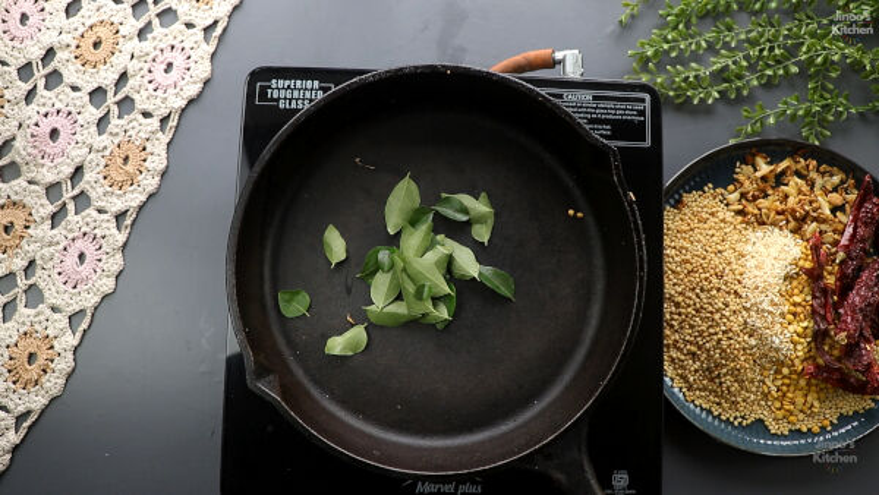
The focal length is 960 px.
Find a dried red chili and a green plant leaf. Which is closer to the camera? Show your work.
Dried red chili: pixel (857, 239), depth: about 68.8 cm
Green plant leaf: pixel (402, 204), depth: about 62.0 cm
Compare the depths: 62.0 < 68.8
Closer to the camera: green plant leaf
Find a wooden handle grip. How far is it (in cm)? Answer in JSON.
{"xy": [526, 62], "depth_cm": 68.4}
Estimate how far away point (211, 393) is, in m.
0.73
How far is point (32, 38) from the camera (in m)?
0.74
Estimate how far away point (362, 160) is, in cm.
64.4
